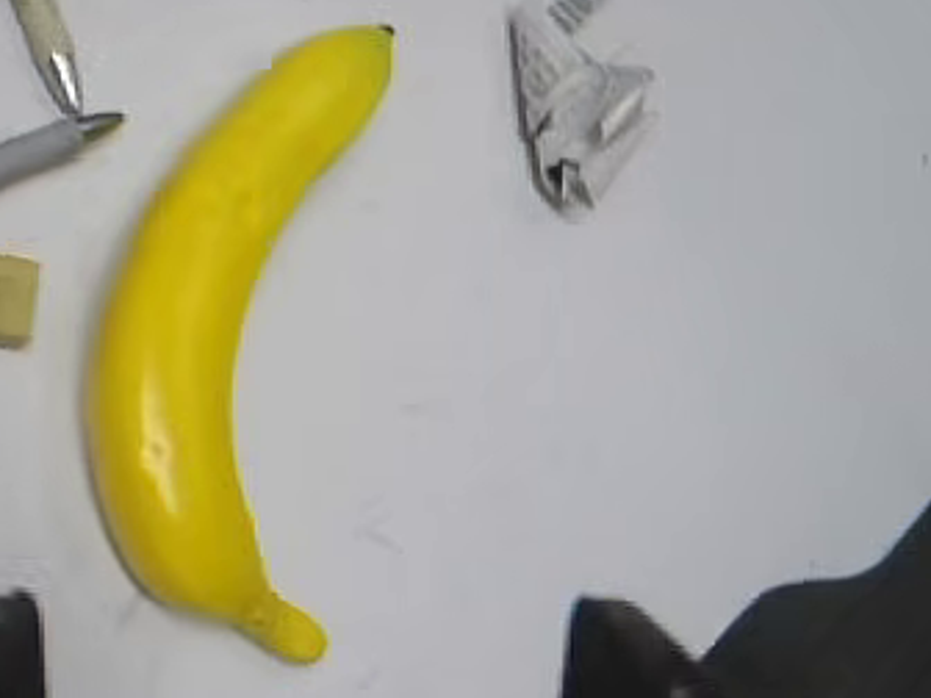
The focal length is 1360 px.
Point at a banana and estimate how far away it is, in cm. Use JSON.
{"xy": [156, 400], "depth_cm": 33.4}
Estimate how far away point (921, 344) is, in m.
0.495
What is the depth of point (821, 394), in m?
0.467
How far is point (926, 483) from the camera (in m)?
0.477
